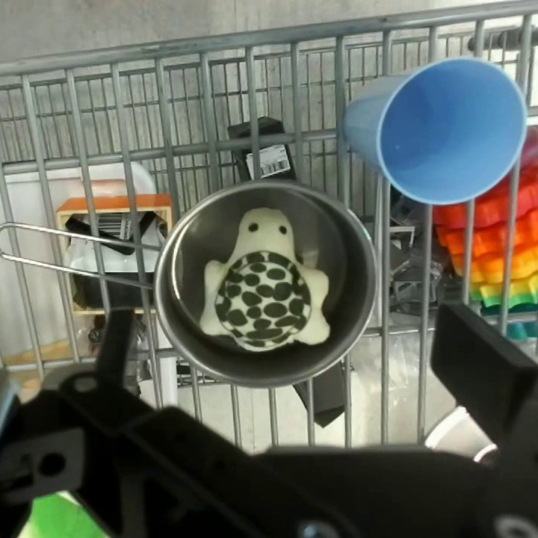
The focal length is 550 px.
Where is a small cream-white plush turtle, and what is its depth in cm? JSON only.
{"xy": [267, 292], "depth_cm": 27.1}
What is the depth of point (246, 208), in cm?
26.6
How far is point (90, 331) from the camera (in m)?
0.71
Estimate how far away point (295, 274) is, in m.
0.27
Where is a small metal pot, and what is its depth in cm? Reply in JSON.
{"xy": [333, 241], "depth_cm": 26.4}
